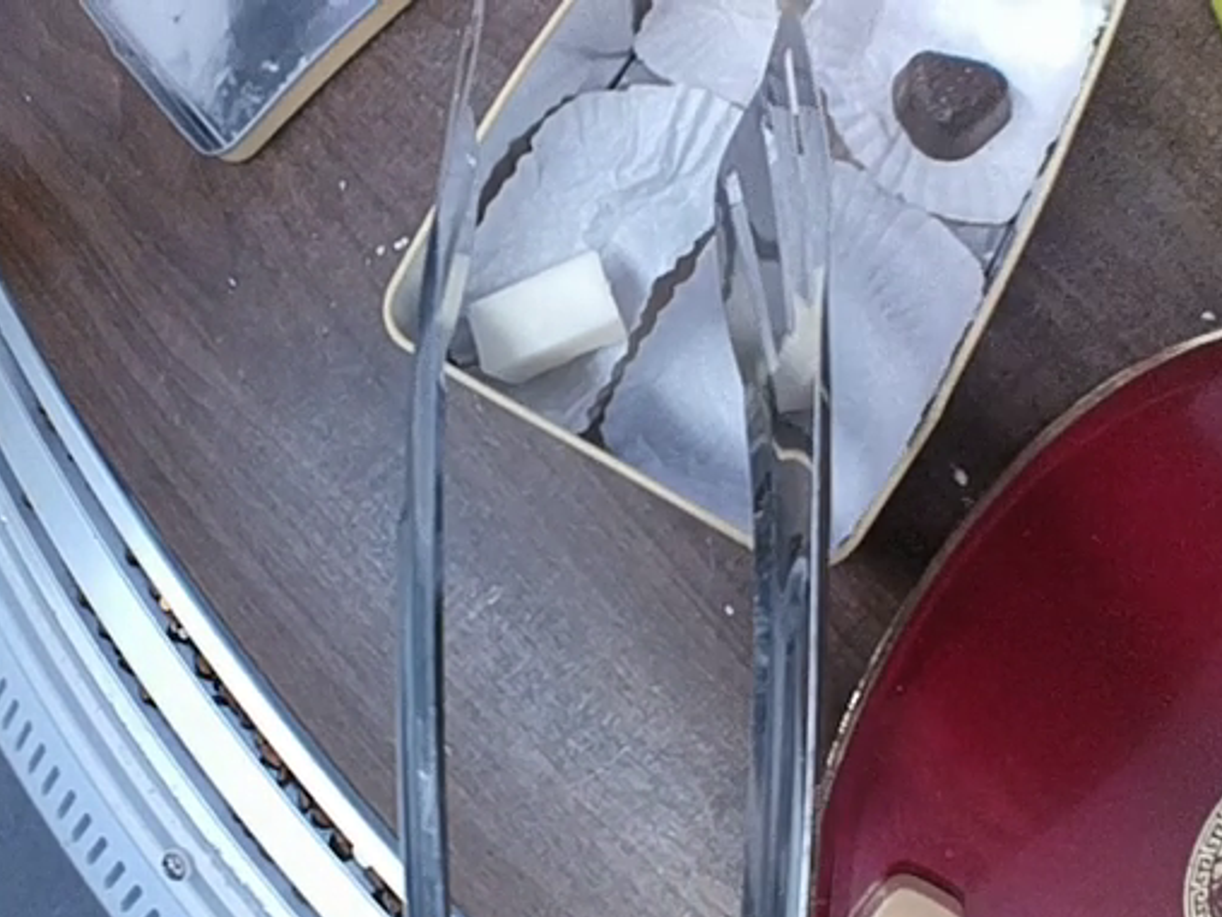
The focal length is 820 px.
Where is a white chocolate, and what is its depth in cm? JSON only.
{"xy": [549, 318], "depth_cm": 19.4}
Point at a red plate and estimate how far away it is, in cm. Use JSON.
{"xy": [1126, 636], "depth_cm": 17.9}
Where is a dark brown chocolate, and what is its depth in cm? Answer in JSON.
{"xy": [951, 97], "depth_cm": 16.9}
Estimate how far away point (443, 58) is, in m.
0.218
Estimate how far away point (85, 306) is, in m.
0.255
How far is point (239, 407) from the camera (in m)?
0.238
